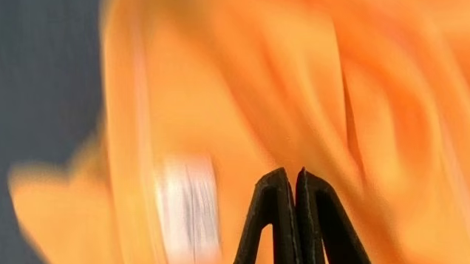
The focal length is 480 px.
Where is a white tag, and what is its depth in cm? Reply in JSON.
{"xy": [187, 205], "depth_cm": 16.7}
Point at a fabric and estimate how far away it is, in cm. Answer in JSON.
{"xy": [335, 55], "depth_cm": 15.2}
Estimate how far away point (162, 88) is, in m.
0.164
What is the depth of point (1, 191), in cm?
18.9
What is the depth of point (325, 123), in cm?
15.2
